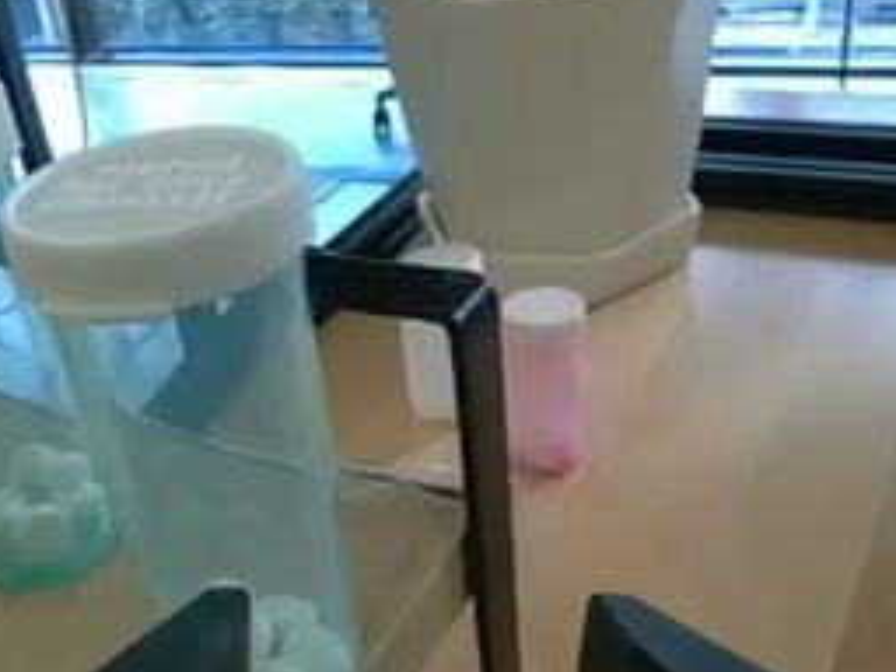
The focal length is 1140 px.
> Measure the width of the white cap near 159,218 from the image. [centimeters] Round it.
Approximately 3 cm
